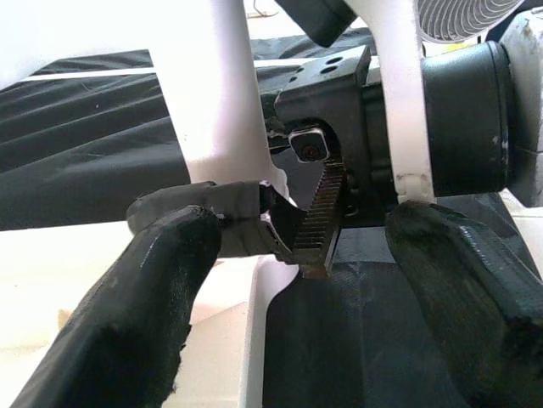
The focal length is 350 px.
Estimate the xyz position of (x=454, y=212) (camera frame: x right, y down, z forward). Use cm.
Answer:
(4.2, 0.2, 8.0)

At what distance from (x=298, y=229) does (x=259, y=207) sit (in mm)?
17

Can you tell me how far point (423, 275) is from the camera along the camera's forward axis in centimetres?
7.9

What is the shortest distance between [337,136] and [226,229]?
0.147 ft

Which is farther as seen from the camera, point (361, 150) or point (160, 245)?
point (361, 150)

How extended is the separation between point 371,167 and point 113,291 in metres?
0.079

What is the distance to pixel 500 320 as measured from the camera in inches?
2.23

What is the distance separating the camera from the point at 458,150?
0.096 m

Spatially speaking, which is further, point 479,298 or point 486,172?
point 486,172

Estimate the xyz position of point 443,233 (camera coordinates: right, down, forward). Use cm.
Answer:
(3.6, 0.6, 7.2)

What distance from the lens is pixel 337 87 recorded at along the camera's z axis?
102 mm

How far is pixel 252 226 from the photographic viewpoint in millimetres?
98

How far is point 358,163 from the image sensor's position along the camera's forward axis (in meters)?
0.108

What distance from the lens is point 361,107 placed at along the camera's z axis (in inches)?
3.94

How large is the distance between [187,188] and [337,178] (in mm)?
49

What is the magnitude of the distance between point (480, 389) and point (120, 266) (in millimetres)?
70

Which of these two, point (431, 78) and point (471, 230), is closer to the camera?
point (471, 230)

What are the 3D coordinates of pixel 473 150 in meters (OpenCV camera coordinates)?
(0.055, -0.014, 0.094)

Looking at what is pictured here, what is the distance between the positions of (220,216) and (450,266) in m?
0.061

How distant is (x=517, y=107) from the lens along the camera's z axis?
88 mm

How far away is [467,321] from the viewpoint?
6.4 cm
